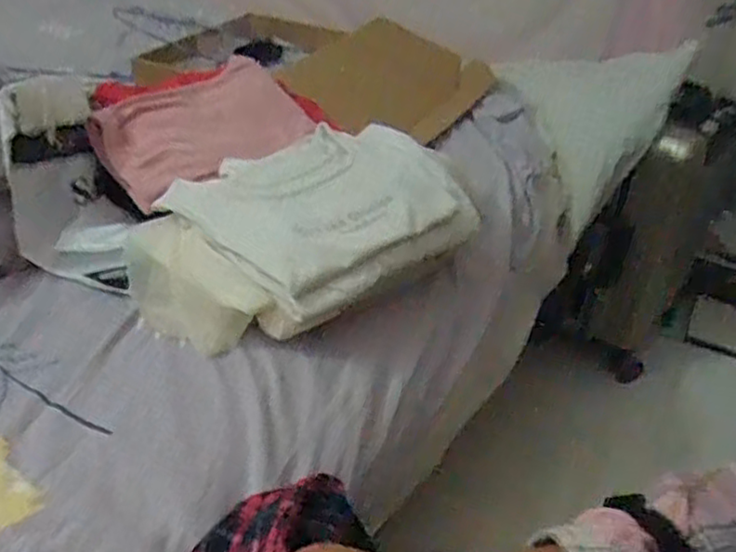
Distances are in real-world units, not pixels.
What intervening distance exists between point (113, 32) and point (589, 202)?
109.1 centimetres

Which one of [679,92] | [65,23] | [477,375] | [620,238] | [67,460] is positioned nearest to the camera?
[67,460]

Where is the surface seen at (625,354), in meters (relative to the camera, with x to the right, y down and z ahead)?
(0.541, 0.165, 1.437)

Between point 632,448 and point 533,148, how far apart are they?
2.299 feet

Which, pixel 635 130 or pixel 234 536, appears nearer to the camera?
pixel 234 536

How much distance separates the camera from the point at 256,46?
4.988 feet

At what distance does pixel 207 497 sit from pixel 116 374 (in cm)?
18.4

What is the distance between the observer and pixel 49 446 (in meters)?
0.606

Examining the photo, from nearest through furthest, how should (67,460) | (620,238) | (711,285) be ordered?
(67,460) → (620,238) → (711,285)

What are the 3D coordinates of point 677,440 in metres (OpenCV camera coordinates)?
(0.680, 0.362, 1.502)

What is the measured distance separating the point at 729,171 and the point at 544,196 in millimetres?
411

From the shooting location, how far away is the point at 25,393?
653 millimetres

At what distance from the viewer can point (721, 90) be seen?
1270 millimetres

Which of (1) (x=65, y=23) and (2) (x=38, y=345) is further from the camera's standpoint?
(1) (x=65, y=23)

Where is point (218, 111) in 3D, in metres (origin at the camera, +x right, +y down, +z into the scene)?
(-0.227, -0.250, 1.043)

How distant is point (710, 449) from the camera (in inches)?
59.91

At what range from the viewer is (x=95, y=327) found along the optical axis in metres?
0.740

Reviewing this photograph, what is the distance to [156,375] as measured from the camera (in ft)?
2.226

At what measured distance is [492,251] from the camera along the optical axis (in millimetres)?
1125

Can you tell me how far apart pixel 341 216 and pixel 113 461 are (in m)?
0.333

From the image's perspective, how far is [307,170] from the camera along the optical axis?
803 millimetres

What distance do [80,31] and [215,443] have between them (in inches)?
54.37

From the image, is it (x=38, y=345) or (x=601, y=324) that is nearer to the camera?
(x=38, y=345)
